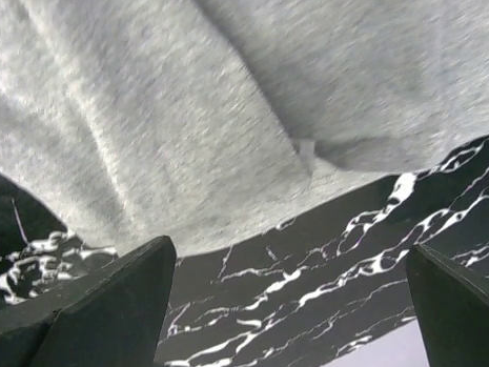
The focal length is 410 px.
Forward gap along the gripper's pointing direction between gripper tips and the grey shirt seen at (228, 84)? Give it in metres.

0.067 m.

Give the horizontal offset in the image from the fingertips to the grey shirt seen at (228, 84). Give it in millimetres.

Left by 25 mm.

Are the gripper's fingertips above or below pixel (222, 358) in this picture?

Above.

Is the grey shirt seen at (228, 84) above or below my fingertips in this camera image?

Above.

